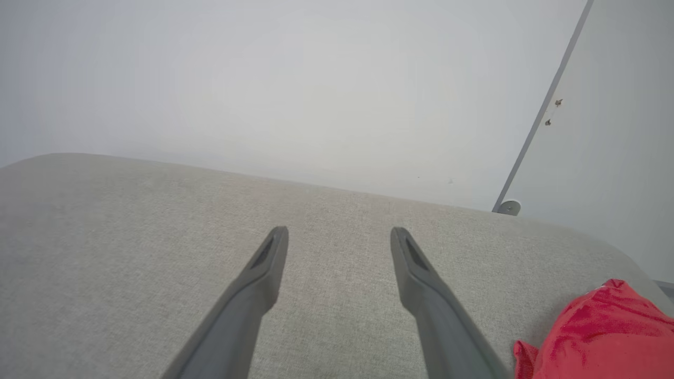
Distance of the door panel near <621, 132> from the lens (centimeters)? 46.9
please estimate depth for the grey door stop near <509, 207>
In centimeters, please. 60.4
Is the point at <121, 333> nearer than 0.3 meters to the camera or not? yes
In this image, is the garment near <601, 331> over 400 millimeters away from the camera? no
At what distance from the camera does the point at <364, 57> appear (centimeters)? 44.4
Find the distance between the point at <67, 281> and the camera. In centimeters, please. 24.6
